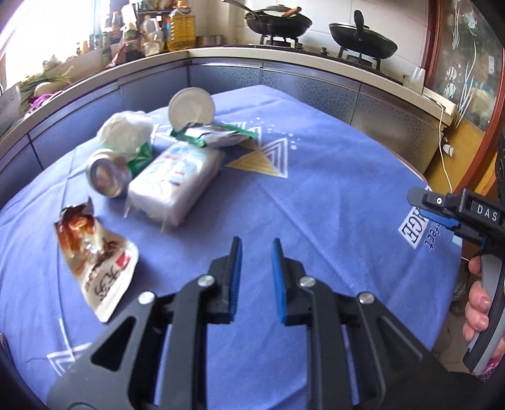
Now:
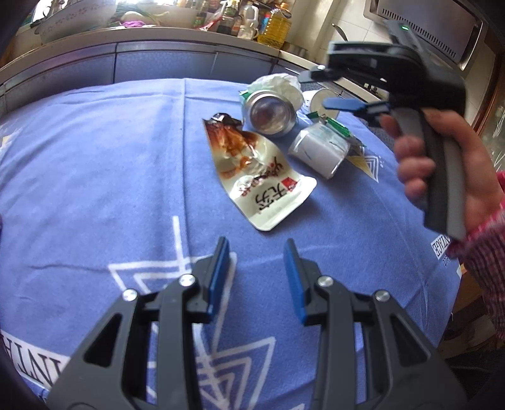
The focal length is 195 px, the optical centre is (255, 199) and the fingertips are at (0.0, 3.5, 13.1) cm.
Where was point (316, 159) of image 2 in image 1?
[153, 210]
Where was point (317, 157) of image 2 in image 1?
[152, 209]
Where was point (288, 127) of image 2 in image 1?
[125, 181]
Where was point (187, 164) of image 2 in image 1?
[60, 267]
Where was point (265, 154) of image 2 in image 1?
[96, 238]
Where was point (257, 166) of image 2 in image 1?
[91, 256]
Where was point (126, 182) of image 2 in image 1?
[38, 297]
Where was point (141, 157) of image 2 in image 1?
[40, 272]
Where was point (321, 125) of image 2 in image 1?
[178, 144]
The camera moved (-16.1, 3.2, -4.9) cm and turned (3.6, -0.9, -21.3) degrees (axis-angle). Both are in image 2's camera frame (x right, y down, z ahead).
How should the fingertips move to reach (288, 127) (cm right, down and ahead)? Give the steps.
In image 1: (125, 181)
Lens distortion: too large to triangulate
Depth by eye ≈ 22.9 cm
Right of the camera ≈ 4.1 cm
Down from the camera ≈ -8.9 cm
From the fingertips = (right, down, depth) - fingertips = (4.1, -8.9, 22.9) - (0.0, 3.5, 13.1) = (4.1, -12.4, 9.8) cm
Would closing now pinch that exact spot? no
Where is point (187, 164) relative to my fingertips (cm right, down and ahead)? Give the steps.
In image 1: (60, 267)
Lens distortion: too large to triangulate
Depth by eye ≈ 16.7 cm
Right of the camera ≈ -6.2 cm
Down from the camera ≈ -3.2 cm
From the fingertips = (right, down, depth) - fingertips = (-6.2, -3.2, 16.7) - (0.0, 3.5, 13.1) = (-6.2, -6.7, 3.6) cm
Would closing now pinch that exact spot? no
